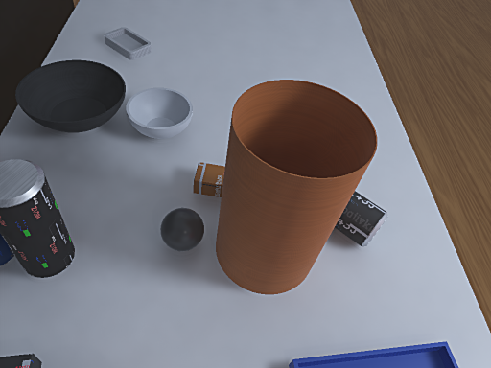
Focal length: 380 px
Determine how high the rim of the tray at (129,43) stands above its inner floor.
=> 1.1 cm
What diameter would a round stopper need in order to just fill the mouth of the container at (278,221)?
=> 11.9 cm
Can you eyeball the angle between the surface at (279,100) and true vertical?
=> 0 deg
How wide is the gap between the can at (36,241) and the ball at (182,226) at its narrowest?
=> 9.4 cm
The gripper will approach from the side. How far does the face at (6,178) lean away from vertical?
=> 90 deg
